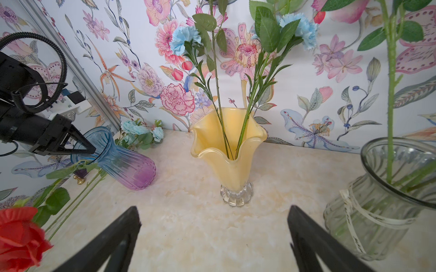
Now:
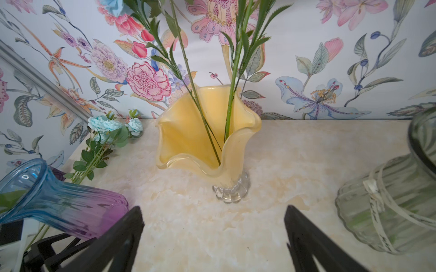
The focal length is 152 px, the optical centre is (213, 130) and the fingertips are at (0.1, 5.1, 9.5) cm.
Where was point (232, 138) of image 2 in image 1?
[246, 142]
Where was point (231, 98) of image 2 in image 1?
[246, 118]
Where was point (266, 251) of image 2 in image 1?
[262, 250]
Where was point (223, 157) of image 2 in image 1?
[239, 154]
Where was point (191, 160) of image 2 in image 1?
[217, 152]
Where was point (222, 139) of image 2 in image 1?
[235, 148]
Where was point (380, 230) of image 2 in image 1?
[352, 231]
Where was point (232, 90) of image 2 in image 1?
[248, 112]
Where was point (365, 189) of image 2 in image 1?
[341, 197]
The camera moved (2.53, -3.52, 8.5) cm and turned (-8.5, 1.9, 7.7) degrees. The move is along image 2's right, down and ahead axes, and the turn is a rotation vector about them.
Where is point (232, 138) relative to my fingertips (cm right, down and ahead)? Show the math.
In image 1: (246, 142)
Lens distortion: small
With the camera's turn undone = (246, 142) rotated by (8.5, -1.9, -7.7) degrees = (241, 115)
Disparity in y = 115 − 138 = -23 px
Pixels from centre = 115 − 130 = -15 px
Depth = (focal length × move down − pixels from centre × move ahead) / disparity = (152 × (-3.52) − (-15) × 8.5) / (-23) = (-535.04 − (-127.5)) / (-23) = -407.54 / (-23) = 17.7 cm
Right of the camera = (x − centre x) × depth / focal length = (232 − 213) × 17.7 / 152 = 2.2 cm
Down from the camera = (y − centre y) × depth / focal length = (138 − 130) × 17.7 / 152 = 0.9 cm
From the fingertips = (right, down, depth) − fingertips = (2.2, 0.9, 17.7) − (0.1, 5.1, 9.5) = (2.1, -4.2, 8.2) cm
Between the fingers? no
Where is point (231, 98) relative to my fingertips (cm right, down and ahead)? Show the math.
In image 1: (246, 118)
Lens distortion: small
With the camera's turn undone = (246, 118) rotated by (8.5, -1.9, -7.7) degrees = (238, 91)
Disparity in x = 238 − 231 = 7 px, too small to triangulate
Depth by eye ≈ 22.3 cm
Right of the camera ≈ 2.6 cm
Down from the camera ≈ -4.3 cm
From the fingertips = (right, down, depth) − fingertips = (2.6, -4.3, 22.3) − (0.1, 5.1, 9.5) = (2.5, -9.4, 12.8) cm
Between the fingers? no
